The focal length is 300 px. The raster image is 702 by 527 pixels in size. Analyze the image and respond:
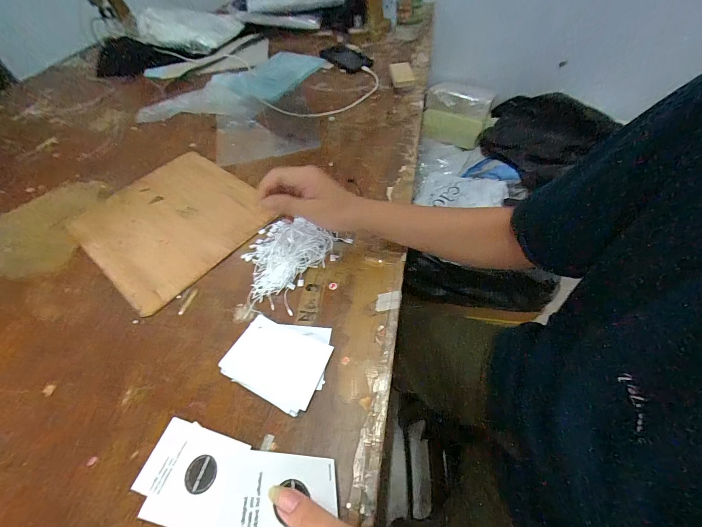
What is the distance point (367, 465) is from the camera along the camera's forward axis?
0.911 feet

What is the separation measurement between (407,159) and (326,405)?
16.84 inches

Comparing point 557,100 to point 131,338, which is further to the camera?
point 557,100

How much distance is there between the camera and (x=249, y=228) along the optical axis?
46.7cm

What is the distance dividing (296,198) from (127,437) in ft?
0.990

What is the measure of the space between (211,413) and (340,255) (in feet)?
0.781

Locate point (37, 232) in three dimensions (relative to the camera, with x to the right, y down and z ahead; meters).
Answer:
(-0.516, -0.052, 0.501)

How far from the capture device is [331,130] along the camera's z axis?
2.064 feet

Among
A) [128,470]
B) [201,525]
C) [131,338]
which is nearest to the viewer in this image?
[201,525]

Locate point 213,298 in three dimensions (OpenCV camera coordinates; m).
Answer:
(-0.181, 0.046, 0.399)

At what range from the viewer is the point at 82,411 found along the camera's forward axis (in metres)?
0.328

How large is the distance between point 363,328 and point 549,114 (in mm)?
1206

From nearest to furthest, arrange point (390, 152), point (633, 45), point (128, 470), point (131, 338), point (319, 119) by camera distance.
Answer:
point (128, 470) < point (131, 338) < point (390, 152) < point (319, 119) < point (633, 45)

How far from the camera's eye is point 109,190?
1.810ft

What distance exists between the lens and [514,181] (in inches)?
39.60

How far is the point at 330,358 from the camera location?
33.7cm

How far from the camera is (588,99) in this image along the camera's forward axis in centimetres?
109.6

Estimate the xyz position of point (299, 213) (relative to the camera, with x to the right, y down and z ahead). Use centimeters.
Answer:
(-5.9, -5.6, 34.5)

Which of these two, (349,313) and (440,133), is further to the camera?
(440,133)

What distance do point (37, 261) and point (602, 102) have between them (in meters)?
1.625

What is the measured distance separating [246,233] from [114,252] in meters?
0.197

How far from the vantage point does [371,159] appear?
552 millimetres

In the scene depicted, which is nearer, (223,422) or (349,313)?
(223,422)
